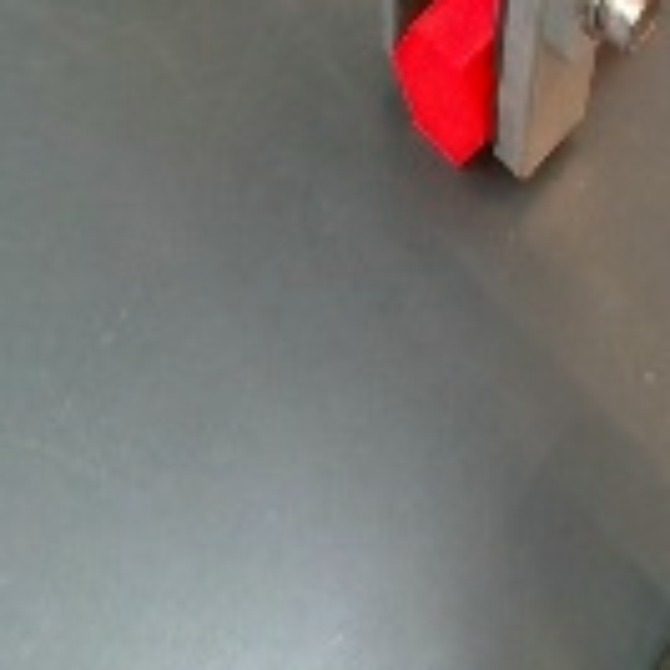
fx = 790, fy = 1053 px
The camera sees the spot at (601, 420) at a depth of 4.8 inches.
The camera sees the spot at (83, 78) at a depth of 6.5 inches.
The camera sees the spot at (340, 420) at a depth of 5.1 inches.
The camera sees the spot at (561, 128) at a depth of 5.4 inches.
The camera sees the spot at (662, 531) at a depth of 4.5 inches.
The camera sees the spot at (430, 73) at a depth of 5.6 inches.
